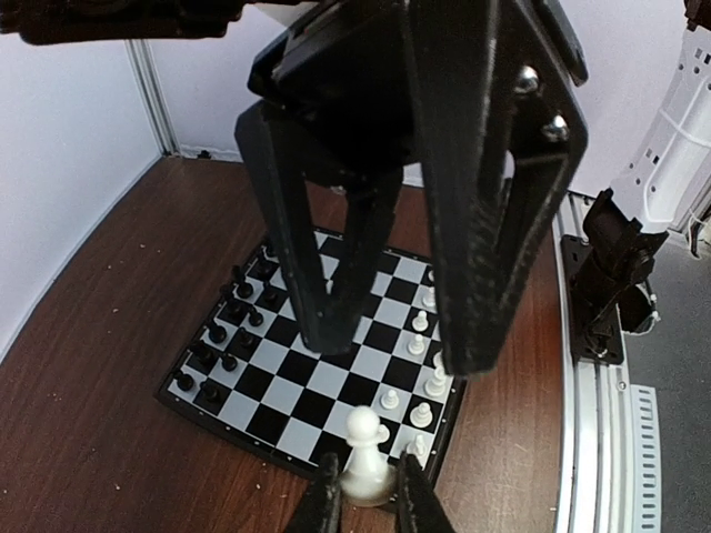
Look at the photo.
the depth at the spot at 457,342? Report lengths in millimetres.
74 mm
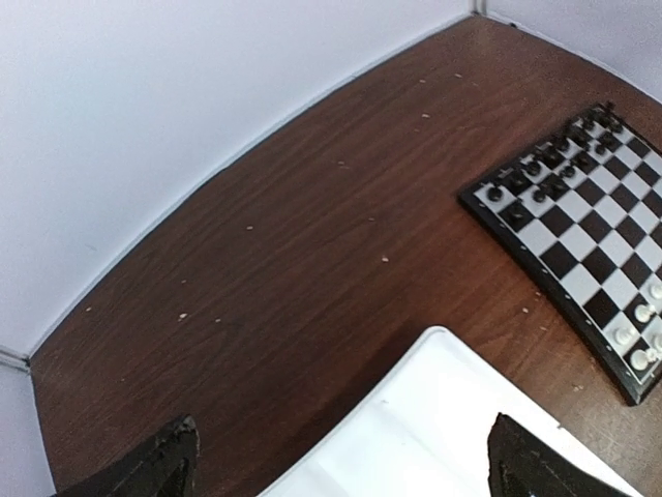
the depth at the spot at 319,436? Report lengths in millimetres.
294 mm
